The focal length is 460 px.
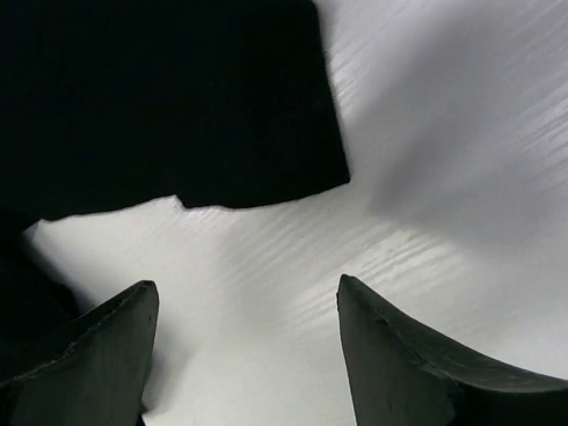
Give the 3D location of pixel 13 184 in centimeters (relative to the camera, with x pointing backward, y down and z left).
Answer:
(-21.0, -1.4, 12.8)

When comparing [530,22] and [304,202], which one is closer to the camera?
[530,22]

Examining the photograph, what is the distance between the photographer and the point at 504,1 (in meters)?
0.133

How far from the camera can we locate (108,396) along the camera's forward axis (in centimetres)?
9.8

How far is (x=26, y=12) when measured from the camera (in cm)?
17.1

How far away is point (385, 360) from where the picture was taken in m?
0.094

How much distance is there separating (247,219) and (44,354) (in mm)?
115

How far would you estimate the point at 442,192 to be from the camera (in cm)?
15.9

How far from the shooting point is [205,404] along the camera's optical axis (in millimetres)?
249

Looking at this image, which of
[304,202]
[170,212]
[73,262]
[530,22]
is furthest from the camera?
[73,262]

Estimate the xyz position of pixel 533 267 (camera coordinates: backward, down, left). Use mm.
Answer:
(-159, 19, -85)

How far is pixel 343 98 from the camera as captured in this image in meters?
0.158

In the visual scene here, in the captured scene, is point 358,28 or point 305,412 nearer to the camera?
point 358,28

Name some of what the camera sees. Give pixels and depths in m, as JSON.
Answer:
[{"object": "sleeve", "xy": [123, 100], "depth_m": 0.176}]

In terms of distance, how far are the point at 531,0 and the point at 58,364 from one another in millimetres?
147

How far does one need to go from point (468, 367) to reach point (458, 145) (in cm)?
9.2

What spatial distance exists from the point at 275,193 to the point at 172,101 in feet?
0.170

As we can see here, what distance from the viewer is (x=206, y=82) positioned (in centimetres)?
16.3
